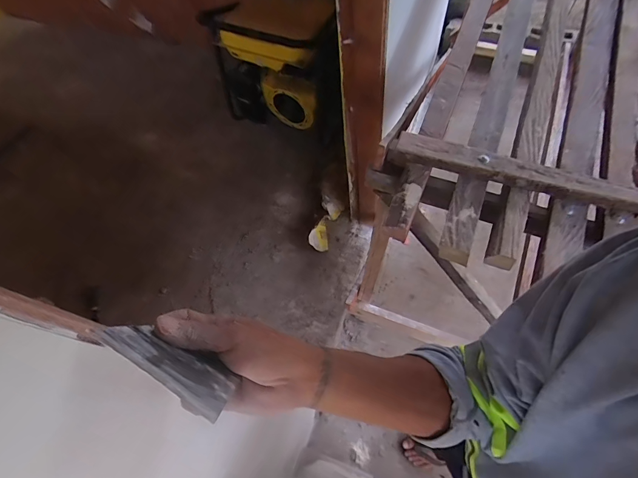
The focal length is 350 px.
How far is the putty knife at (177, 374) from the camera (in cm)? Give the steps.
Edge pixels: (101, 329), (217, 419)
Actual span across the line of sight ≈ 10.4 cm
Span in the image = √((217 - 101)² + (419 - 329)²) = 147 px
Distance = focal length × actual span / span in the image = 350 × 10.4 / 147 = 24.8 cm
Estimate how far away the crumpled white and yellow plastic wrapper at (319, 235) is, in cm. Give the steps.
Edge pixels: (320, 222), (320, 252)
Actual span across the line of sight ≈ 13.4 cm
Span in the image = 252 - 222 = 30 px
Distance = focal length × actual span / span in the image = 350 × 13.4 / 30 = 156.3 cm
